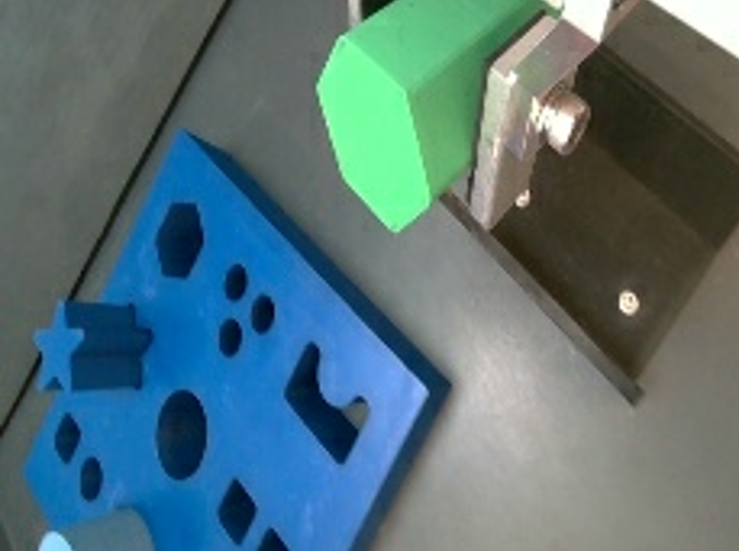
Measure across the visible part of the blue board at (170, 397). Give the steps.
Physical span ≈ 21.4 cm
Endpoints: (56, 318), (368, 535)
Span in pixels = √((368 - 56)² + (535 - 318)²) = 380 px
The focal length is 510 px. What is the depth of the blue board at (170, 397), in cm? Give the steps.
Distance from the camera = focal length × physical span / span in pixels = 510 × 21.4 / 380 = 28.7 cm
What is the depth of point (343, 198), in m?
0.363
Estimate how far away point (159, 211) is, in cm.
35.7
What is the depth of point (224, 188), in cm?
33.9
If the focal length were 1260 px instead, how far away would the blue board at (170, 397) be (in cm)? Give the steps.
Distance from the camera = focal length × physical span / span in pixels = 1260 × 21.4 / 380 = 71.0 cm
